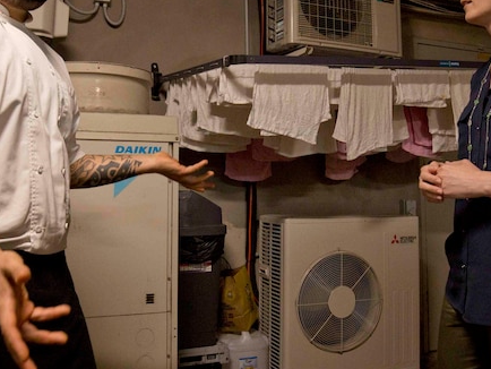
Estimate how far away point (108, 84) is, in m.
2.076
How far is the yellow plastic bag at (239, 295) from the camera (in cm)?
266.0
